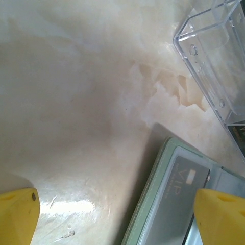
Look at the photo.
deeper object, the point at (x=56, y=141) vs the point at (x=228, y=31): The point at (x=228, y=31)
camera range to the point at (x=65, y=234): 10.5 cm
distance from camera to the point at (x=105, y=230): 12.1 cm
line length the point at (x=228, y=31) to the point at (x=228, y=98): 6.8 cm
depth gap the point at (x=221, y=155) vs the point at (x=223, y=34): 6.5 cm
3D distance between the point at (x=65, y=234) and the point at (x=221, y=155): 15.9 cm
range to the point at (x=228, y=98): 18.6 cm
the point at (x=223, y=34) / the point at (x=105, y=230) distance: 14.4 cm
